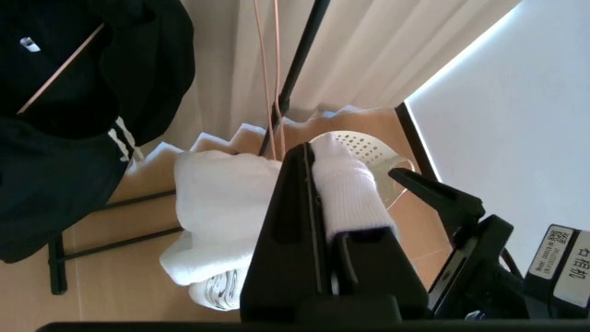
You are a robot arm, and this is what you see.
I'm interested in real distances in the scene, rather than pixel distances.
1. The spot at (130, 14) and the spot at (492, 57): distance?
52 in.
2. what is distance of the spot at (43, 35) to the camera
15 in.
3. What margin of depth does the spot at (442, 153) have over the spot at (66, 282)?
16 in.
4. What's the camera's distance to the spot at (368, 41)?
42 in.
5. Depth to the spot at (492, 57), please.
48 in.
